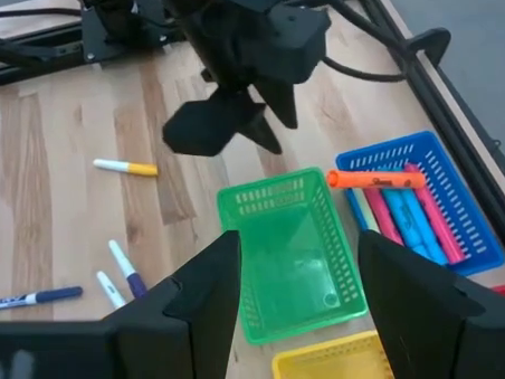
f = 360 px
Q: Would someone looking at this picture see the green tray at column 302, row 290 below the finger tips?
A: yes
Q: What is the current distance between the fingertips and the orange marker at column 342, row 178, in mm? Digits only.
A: 255
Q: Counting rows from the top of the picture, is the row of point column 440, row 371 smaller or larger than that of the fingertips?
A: larger
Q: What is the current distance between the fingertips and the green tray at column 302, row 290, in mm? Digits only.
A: 294
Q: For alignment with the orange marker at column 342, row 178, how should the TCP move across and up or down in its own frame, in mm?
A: right by 65 and down by 68
